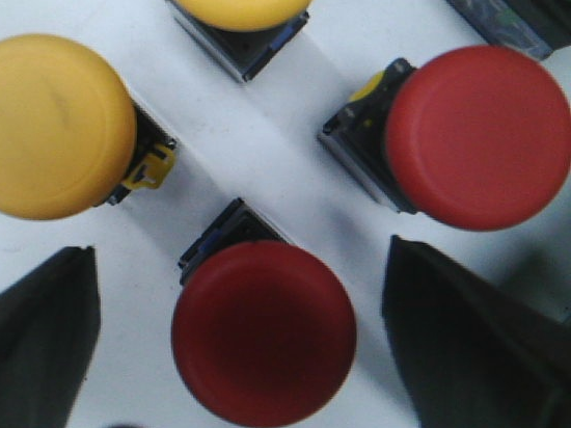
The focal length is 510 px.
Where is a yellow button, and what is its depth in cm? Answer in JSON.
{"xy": [38, 121], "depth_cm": 10.2}
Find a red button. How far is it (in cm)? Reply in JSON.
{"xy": [265, 325], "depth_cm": 10.5}
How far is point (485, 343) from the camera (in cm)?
8.0
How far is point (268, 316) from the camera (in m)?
0.10
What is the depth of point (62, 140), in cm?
10.2
